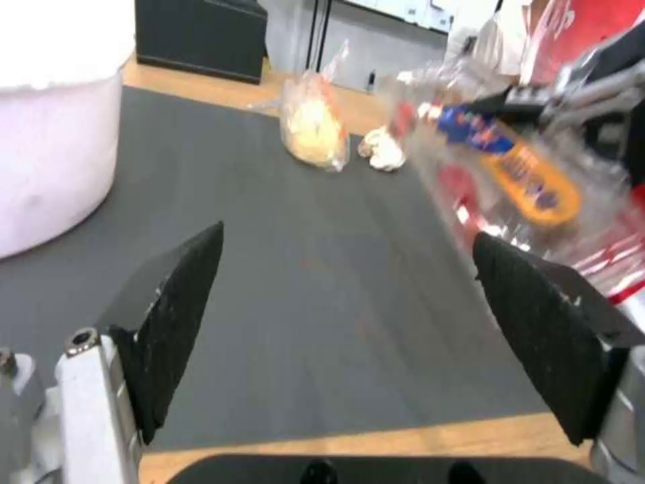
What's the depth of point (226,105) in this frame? It's 18.7 inches away.
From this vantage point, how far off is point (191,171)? Depth: 13.0 inches.
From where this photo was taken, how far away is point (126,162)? It's 12.2 inches away.
